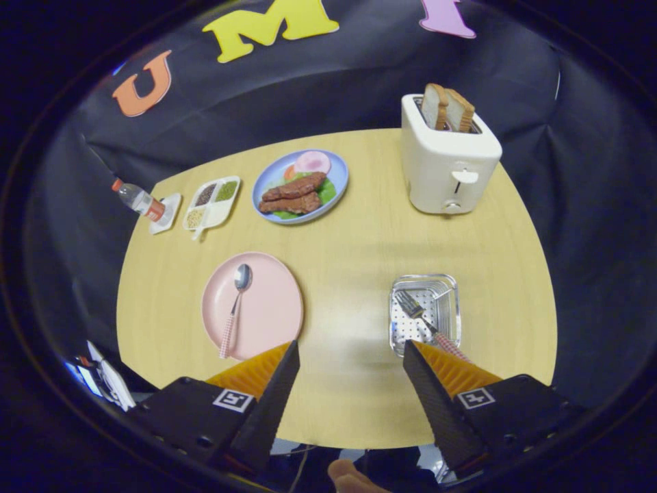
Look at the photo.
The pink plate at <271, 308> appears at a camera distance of 35cm.
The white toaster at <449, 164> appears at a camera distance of 24cm.
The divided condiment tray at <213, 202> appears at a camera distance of 48cm.
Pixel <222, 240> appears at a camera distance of 44cm.
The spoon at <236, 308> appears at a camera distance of 36cm.
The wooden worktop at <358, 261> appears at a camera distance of 36cm.
